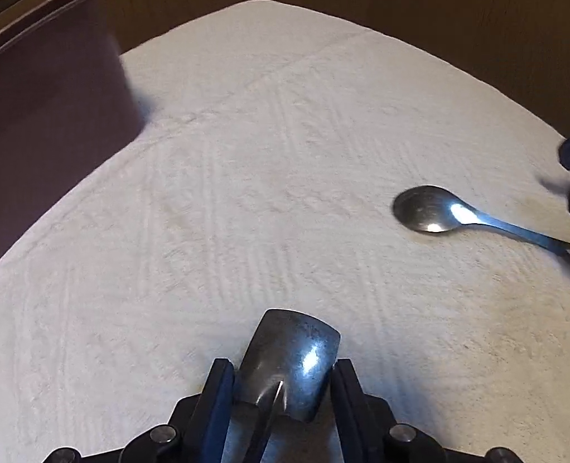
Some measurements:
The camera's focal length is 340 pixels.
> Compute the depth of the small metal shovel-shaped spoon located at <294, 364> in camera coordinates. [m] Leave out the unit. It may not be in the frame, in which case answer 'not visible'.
0.118
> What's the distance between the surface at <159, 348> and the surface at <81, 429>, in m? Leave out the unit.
0.053
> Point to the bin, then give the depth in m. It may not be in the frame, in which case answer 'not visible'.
<1, 146>, 0.132 metres
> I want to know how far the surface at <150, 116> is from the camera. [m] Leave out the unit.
0.218
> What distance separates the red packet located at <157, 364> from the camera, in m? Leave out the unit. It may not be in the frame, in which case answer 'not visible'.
not visible
